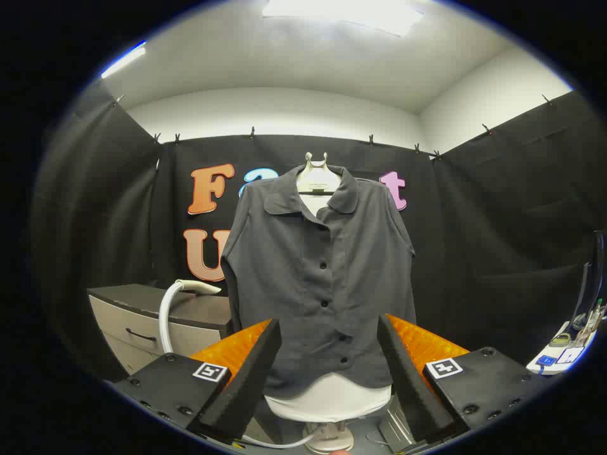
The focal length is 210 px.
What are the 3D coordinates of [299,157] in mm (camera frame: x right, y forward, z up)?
(-37, 1309, 537)

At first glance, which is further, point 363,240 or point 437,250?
point 437,250

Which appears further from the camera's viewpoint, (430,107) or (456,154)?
(430,107)

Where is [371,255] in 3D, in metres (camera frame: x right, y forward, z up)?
(0.164, 0.478, -0.078)

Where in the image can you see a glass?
(571,344)

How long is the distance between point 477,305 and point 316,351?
3.820 feet

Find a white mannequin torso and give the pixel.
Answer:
(329, 397)

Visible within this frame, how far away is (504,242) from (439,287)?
0.56 m

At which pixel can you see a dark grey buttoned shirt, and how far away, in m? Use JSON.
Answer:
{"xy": [324, 278], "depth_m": 0.458}

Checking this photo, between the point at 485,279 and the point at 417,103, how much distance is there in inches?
101.24

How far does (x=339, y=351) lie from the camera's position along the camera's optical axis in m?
0.41

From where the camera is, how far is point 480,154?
965 mm

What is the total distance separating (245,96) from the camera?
170.1 cm

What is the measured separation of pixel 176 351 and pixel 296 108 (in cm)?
225.3

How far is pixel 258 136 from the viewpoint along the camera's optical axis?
4.381 ft

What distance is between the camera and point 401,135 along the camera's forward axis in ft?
6.42

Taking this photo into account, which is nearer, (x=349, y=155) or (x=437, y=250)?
(x=437, y=250)

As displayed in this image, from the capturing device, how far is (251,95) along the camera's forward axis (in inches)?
67.54

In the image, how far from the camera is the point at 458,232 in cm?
114.6

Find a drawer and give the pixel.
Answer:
[136,320]

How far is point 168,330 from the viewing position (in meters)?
0.38
